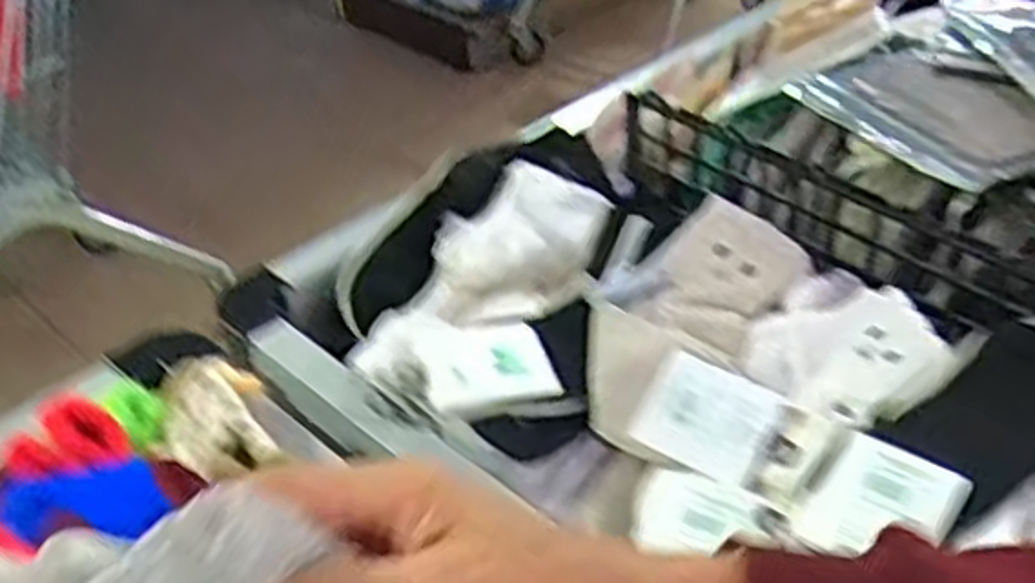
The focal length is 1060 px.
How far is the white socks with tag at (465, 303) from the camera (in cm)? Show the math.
Opposite edges: (556, 173), (440, 413)
Real size ≈ 18.1 cm
Size in the image = √((556 - 440)² + (413 - 173)²) = 267 px
Depth = focal length · real size / size in the image = 1060 · 18.1 / 267 = 71.9 cm
